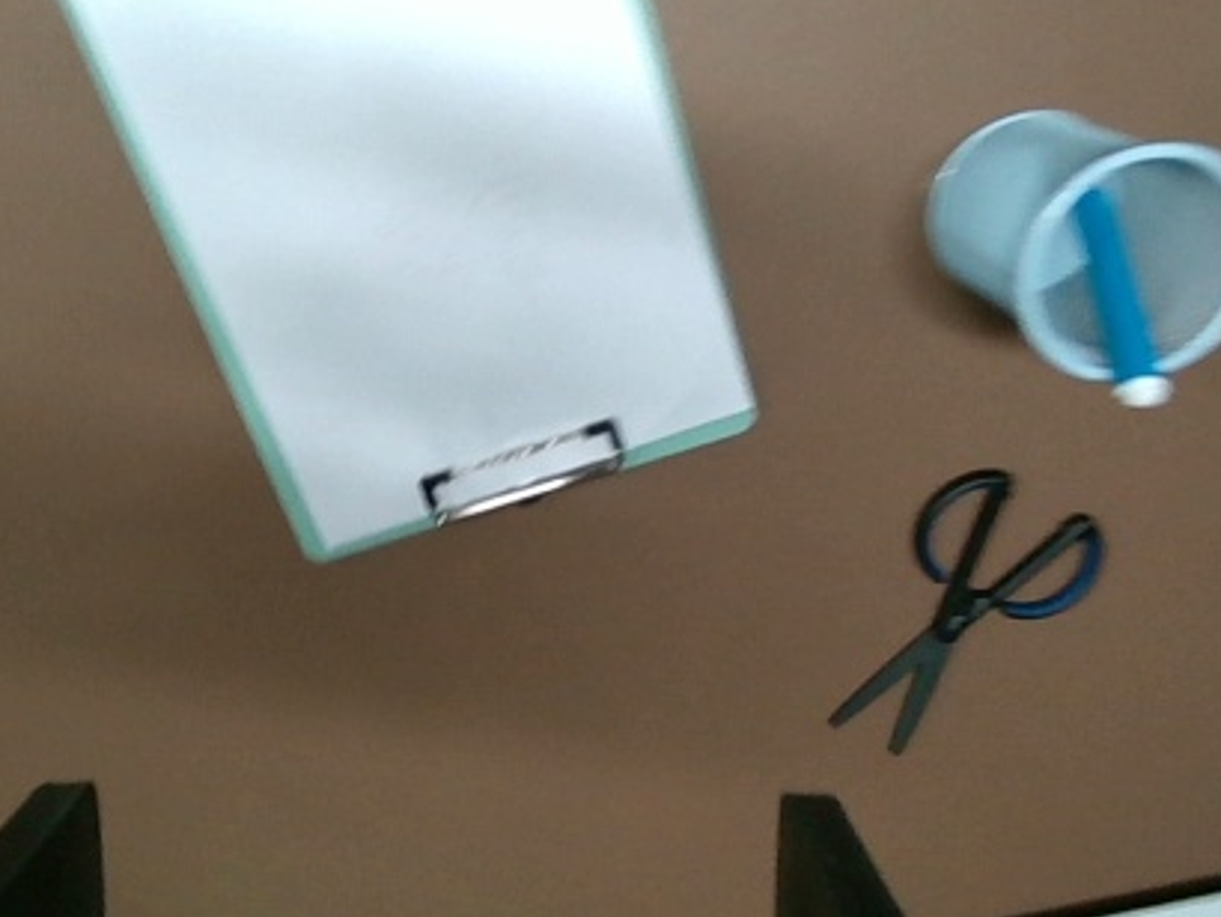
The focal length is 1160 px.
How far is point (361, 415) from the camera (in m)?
0.526
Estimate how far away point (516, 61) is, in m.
0.474
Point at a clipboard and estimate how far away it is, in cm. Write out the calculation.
Position in the image: (355, 1)
Opposite edges: (163, 228), (663, 62)
Size in the image = √((663 - 163)² + (228 - 62)²) = 527 px
Actual size ≈ 22.3 cm
Depth = focal length × actual size / size in the image = 1160 × 22.3 / 527 = 49.1 cm
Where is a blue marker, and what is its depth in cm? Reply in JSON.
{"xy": [1118, 293], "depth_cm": 43.2}
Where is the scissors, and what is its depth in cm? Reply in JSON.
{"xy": [918, 662], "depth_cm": 58.2}
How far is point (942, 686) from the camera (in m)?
0.591
